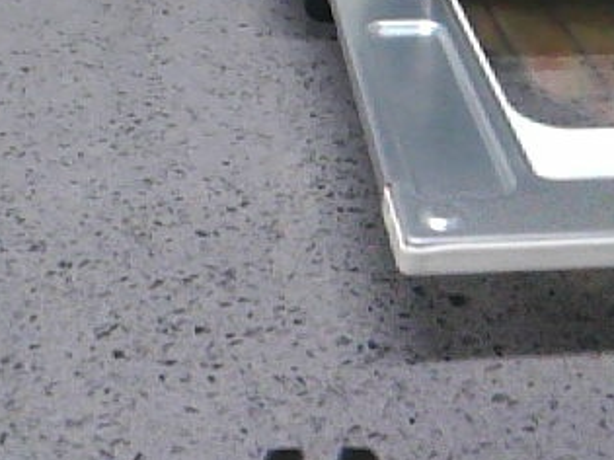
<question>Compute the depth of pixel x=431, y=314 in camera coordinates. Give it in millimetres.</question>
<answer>205 mm</answer>
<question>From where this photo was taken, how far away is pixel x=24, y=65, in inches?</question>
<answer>11.8 in</answer>
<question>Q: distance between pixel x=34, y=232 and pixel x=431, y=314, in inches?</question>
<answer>3.8 in</answer>
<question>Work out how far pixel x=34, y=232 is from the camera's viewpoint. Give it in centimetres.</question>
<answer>22.9 cm</answer>
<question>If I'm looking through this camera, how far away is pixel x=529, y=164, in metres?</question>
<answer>0.187 m</answer>
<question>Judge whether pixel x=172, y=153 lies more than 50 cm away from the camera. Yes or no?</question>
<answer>no</answer>
